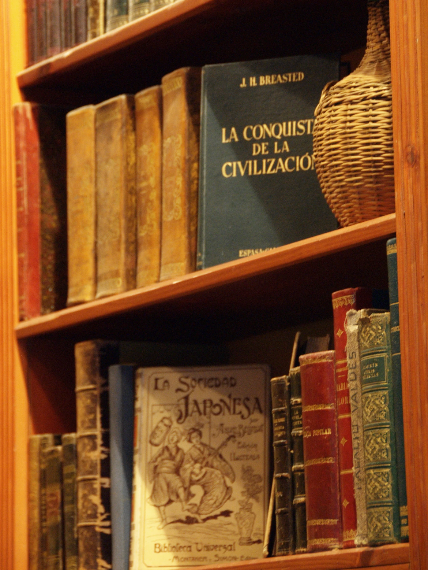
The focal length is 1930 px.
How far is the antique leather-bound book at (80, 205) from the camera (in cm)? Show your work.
Endpoints: (81, 108), (81, 303)
True size: about 25.3 cm
Size in the image = 303 - 108 = 195 px
Depth = focal length * true size / size in the image = 1930 * 25.3 / 195 = 250.4 cm
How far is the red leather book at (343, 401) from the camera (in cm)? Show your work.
Endpoints: (351, 288), (351, 547)
True size: about 28.3 cm
Size in the image = 547 - 288 = 259 px
Depth = focal length * true size / size in the image = 1930 * 28.3 / 259 = 210.9 cm
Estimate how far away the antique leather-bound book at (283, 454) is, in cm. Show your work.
Endpoints: (280, 376), (284, 555)
True size: about 20.4 cm
Size in the image = sqrt((284 - 280)^2 + (555 - 376)^2) = 179 px
Depth = focal length * true size / size in the image = 1930 * 20.4 / 179 = 220.0 cm
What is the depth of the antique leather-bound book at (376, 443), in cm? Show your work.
Endpoints: (372, 313), (384, 543)
True size: about 24.4 cm
Size in the image = sqrt((384 - 372)^2 + (543 - 313)^2) = 230 px
Depth = focal length * true size / size in the image = 1930 * 24.4 / 230 = 204.7 cm
